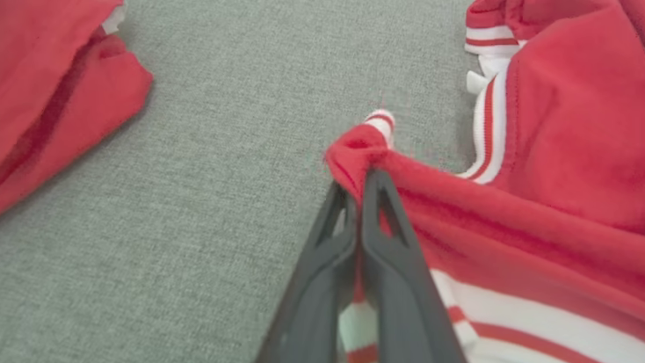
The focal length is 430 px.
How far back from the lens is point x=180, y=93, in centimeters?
19.8 cm
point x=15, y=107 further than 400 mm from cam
Nope
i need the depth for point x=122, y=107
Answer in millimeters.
181 mm
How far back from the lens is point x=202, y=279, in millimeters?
148 mm
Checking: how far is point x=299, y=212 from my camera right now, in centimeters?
16.1 cm
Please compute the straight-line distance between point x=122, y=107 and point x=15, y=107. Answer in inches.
1.5 in
